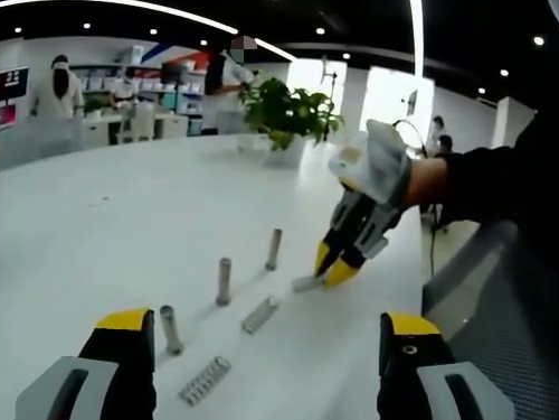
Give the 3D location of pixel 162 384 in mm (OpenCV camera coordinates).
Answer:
(-95, 145, 138)

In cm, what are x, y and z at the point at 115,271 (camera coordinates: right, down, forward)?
(-20.7, 8.0, 24.2)

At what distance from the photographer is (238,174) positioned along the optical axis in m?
0.709

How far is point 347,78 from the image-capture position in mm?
4529

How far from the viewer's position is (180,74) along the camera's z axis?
3749mm

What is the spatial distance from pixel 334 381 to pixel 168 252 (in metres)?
0.266

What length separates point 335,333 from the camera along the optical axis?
0.227m

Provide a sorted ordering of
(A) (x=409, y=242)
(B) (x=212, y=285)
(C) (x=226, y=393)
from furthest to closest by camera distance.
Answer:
(A) (x=409, y=242) > (B) (x=212, y=285) > (C) (x=226, y=393)

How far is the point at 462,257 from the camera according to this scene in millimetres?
270

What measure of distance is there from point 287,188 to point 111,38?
5049 mm

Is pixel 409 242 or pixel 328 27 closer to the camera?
pixel 409 242

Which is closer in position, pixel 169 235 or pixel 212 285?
pixel 212 285

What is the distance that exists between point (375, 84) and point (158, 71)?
4523mm

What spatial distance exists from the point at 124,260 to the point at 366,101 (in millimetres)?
5189

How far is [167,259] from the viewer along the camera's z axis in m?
0.292

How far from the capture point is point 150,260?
0.921 ft

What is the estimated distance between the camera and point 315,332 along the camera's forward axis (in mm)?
226

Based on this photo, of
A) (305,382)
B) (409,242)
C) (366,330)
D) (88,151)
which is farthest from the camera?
(88,151)

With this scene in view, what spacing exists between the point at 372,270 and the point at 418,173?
0.172 metres

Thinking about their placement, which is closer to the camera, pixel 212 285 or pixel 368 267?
pixel 212 285

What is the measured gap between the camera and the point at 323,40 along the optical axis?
3.953 m

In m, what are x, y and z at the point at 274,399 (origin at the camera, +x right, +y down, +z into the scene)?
(-0.003, 0.156, 0.150)

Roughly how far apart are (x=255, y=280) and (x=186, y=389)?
166 mm
